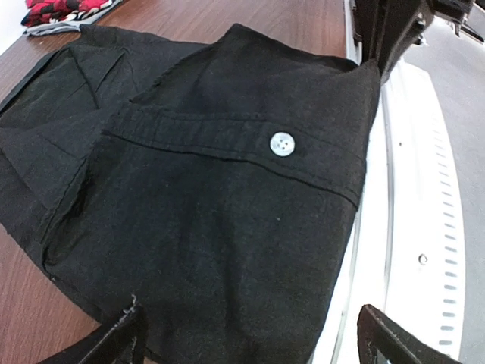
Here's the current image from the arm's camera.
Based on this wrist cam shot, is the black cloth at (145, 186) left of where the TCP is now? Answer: yes
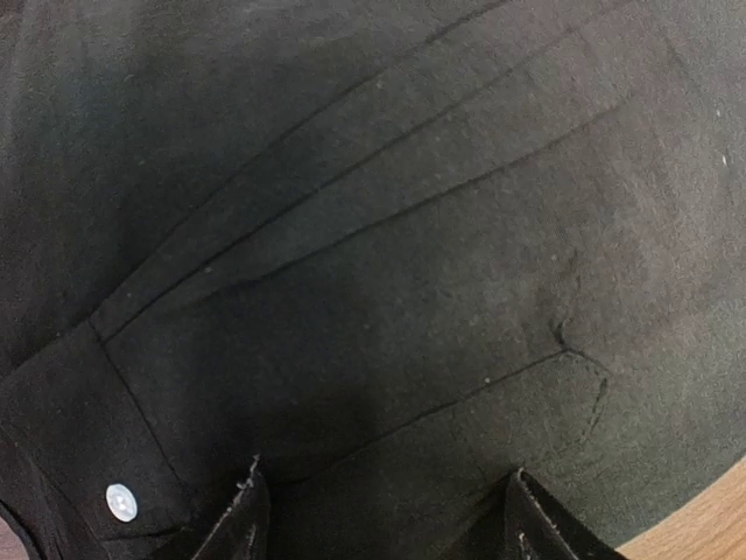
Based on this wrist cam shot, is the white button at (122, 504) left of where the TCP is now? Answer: yes
